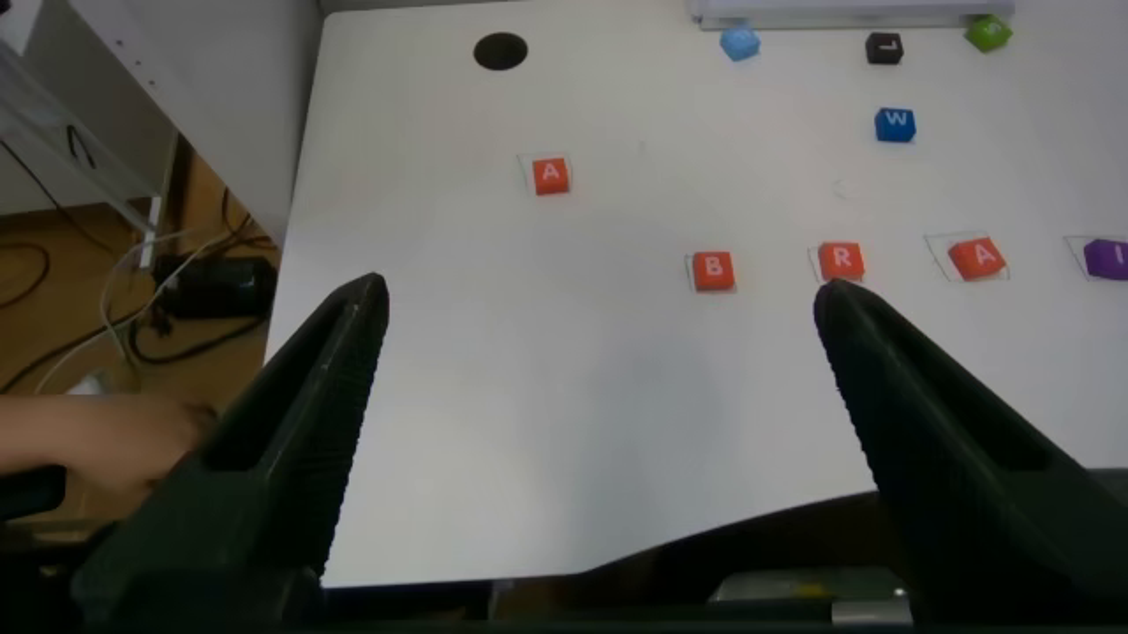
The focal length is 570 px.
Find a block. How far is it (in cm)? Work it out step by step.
Position in the image: (977, 258)
Edge pixels: (957, 268), (997, 248)
Span in the image = sqrt((997 - 957)^2 + (268 - 248)^2) = 45 px
True span ≈ 3.6 cm
Depth = focal length * true span / span in the image = 570 * 3.6 / 45 = 45.6 cm
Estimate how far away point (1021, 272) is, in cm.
48.6
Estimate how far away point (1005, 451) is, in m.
0.082
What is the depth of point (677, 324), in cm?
47.1
